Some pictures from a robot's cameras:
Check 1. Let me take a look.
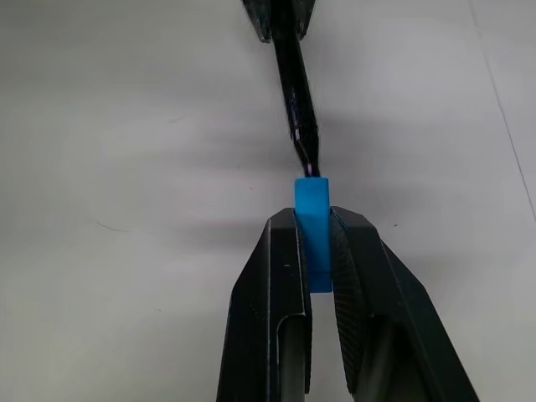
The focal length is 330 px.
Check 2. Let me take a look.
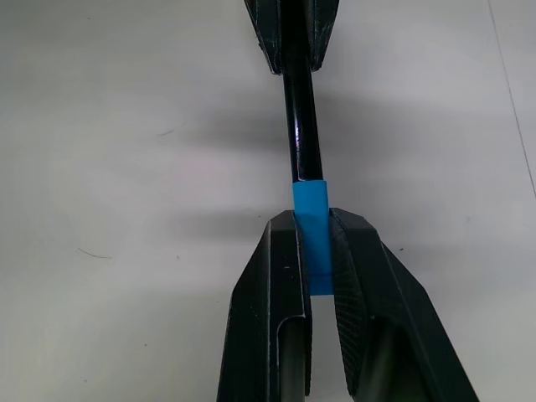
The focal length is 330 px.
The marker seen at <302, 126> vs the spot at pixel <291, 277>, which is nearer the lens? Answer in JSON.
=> {"estimate": "spot at pixel <291, 277>"}
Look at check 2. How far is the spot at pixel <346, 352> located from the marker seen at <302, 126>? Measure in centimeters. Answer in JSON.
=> {"estimate_cm": 6.4}
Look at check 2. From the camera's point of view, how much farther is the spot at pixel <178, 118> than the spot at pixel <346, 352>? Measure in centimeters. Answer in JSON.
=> {"estimate_cm": 10.1}
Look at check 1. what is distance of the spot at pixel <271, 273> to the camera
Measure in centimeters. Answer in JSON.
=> {"estimate_cm": 6.7}
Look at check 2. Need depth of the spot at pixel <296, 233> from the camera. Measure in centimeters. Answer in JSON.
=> {"estimate_cm": 7.7}
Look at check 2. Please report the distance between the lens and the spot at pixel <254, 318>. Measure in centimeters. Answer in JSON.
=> {"estimate_cm": 6.1}
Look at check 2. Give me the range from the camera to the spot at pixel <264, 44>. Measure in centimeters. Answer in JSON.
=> {"estimate_cm": 10.7}
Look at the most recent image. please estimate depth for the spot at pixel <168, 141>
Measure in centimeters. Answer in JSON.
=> {"estimate_cm": 17.3}
